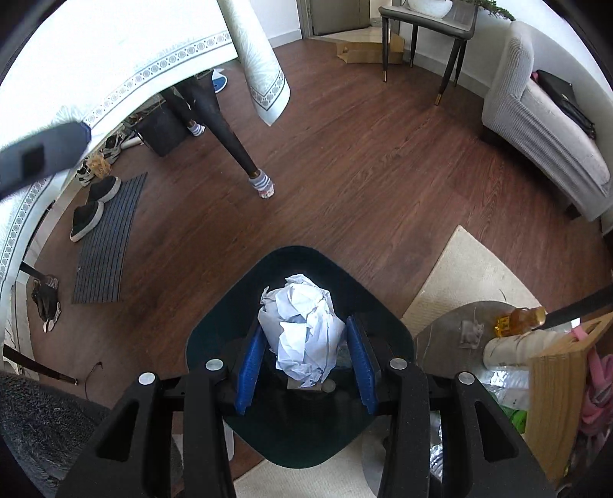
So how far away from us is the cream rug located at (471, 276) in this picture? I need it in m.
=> 0.511 meters
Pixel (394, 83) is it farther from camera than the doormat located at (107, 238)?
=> Yep
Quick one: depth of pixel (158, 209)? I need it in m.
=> 0.707 meters
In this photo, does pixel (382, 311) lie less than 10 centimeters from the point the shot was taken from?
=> Nope
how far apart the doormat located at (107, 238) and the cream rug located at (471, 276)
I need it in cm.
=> 125.9 centimeters
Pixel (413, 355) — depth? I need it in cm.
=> 21.4 centimeters
